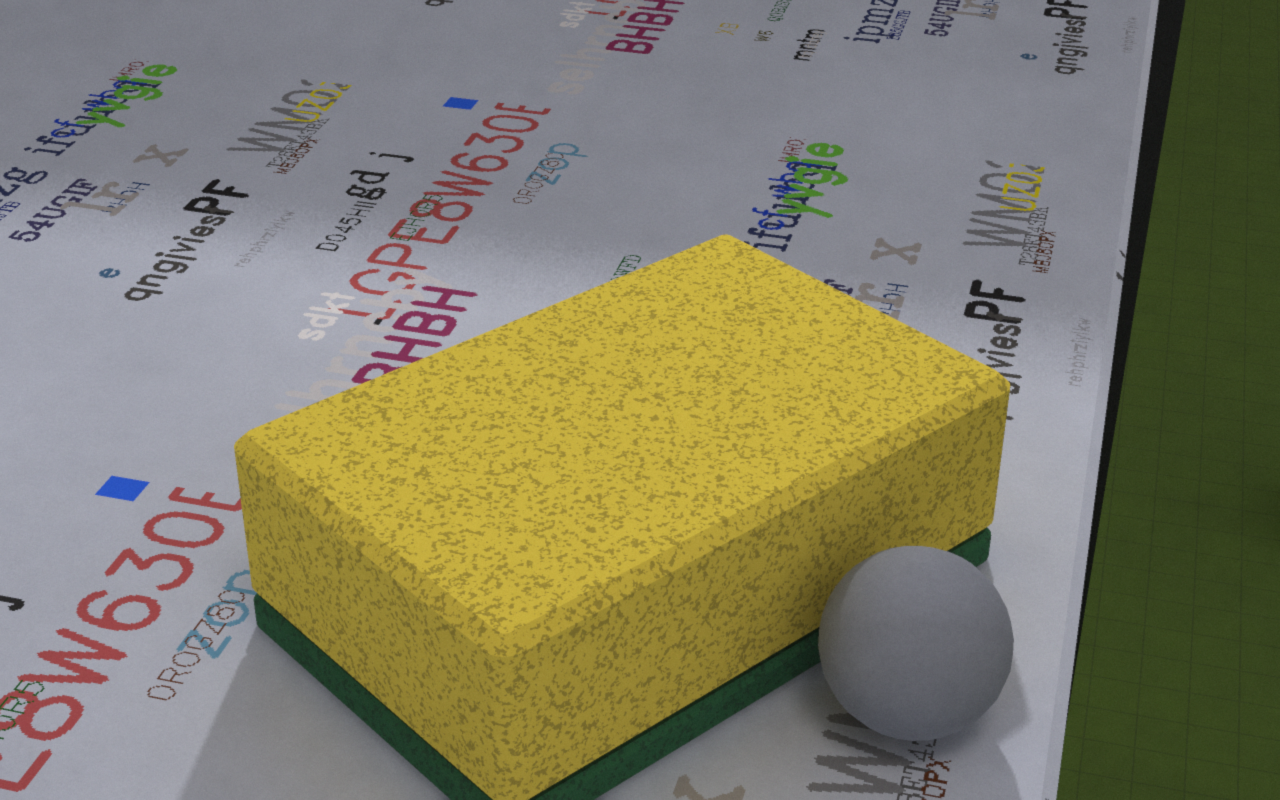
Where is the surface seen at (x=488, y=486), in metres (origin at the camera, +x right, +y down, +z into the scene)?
(-0.020, 0.012, 0.259)

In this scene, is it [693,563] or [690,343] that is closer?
[693,563]

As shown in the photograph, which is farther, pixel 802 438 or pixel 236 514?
pixel 236 514

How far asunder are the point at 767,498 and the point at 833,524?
0.015 metres

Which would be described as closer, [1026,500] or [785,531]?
[785,531]

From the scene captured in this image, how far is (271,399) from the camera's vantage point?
1.120ft

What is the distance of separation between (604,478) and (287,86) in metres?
0.231

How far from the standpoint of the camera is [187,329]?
1.188 ft

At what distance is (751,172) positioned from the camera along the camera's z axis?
42.1 cm

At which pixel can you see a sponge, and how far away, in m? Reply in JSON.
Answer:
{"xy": [609, 515], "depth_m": 0.254}

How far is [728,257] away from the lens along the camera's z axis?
0.315 meters

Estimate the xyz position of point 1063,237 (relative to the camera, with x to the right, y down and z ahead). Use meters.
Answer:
(0.087, -0.033, 0.396)

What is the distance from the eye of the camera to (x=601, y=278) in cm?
38.0

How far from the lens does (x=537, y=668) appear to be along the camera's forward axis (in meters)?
0.236

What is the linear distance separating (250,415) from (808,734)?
0.403 feet

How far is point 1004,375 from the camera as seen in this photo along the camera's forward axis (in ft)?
1.148

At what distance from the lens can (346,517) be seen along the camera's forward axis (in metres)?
0.253
